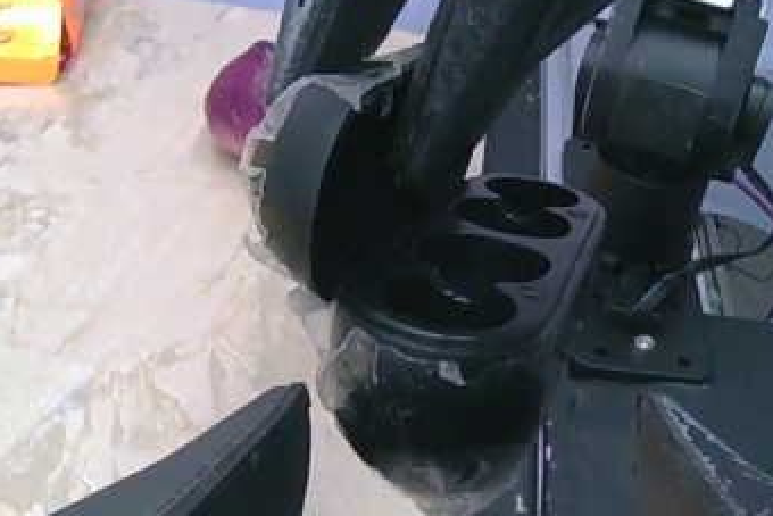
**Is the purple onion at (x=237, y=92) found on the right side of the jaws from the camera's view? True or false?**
False

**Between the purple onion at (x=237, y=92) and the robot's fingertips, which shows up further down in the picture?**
The robot's fingertips

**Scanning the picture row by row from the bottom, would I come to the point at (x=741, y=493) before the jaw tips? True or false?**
True

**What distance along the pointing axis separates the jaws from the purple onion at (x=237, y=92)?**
Approx. 315 mm

